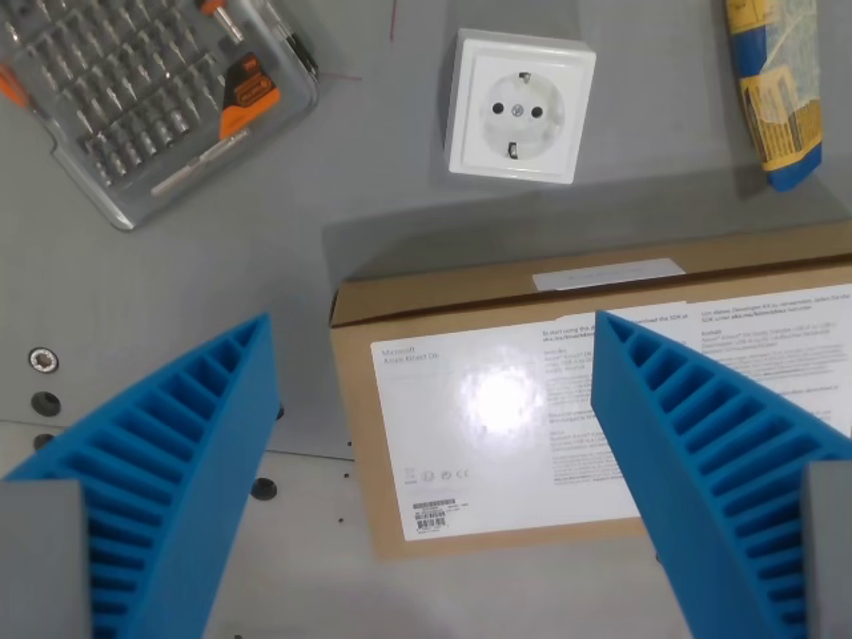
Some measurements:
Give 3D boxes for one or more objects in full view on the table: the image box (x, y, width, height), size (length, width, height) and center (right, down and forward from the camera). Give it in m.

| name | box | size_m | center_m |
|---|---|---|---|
| white power socket | [446, 29, 150, 155] | [0.063, 0.063, 0.051] | [0.043, -0.107, 0.398] |

